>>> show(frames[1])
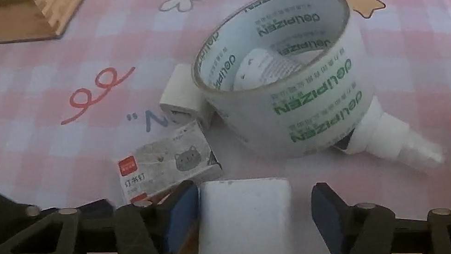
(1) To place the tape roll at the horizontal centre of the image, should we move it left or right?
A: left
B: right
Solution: A
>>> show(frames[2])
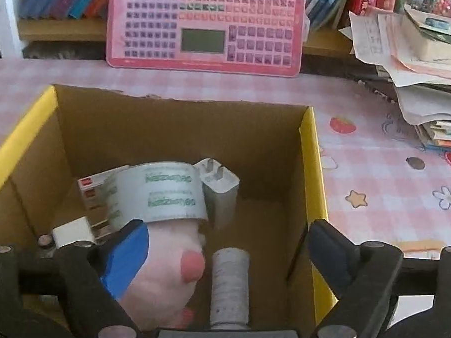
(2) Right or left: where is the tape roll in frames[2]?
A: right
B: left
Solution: B
